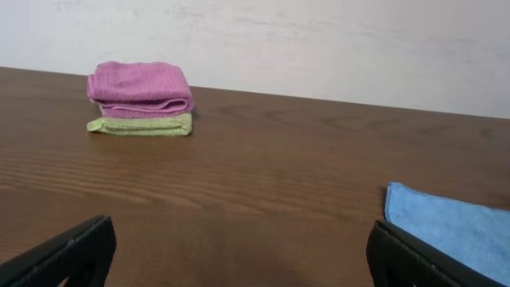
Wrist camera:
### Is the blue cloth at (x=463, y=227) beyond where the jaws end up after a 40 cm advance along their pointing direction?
No.

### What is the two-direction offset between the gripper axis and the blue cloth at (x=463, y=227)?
Go 0.274 m to the right and 0.177 m down.

